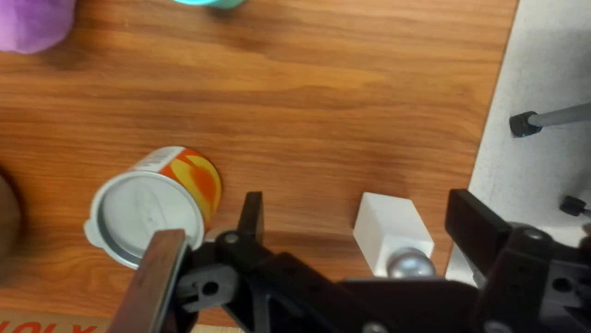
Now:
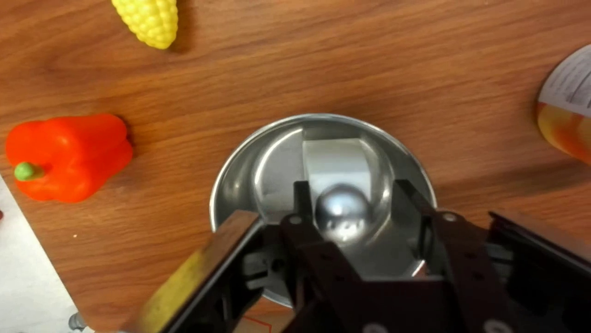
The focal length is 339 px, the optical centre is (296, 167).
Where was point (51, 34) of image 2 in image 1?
out of view
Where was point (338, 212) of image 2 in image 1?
out of view
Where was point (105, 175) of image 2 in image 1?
out of view
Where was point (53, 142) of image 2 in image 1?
out of view
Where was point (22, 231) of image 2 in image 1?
out of view
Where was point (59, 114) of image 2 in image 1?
out of view
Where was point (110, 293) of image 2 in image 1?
out of view
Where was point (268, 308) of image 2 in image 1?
out of view
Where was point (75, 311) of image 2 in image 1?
out of view
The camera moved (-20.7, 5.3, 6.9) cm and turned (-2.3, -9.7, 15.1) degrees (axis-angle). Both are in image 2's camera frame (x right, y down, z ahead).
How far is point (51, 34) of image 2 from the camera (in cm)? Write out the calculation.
Match in image 1: out of view, so can't triangulate
Depth by eye ≈ 20.3 cm
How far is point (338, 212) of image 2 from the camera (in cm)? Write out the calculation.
Match in image 1: out of view, so can't triangulate
Depth by eye ≈ 15.8 cm
